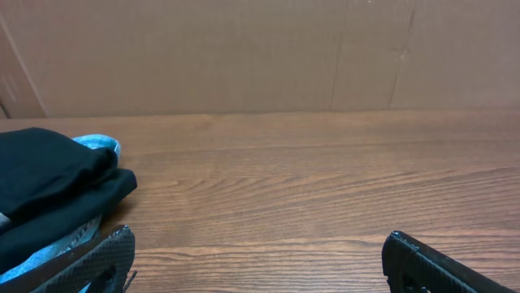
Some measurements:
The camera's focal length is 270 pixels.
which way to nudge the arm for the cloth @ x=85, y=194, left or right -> Left
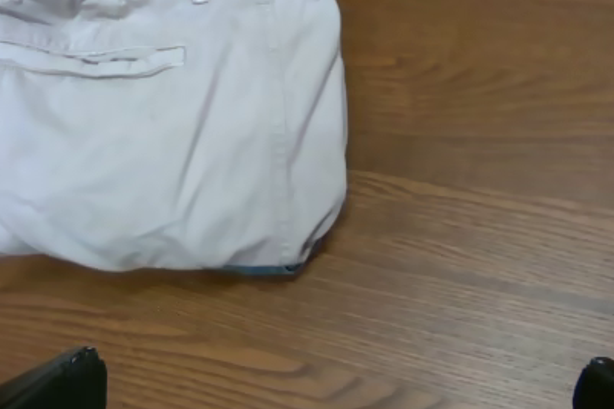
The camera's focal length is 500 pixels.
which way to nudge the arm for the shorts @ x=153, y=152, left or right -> Left
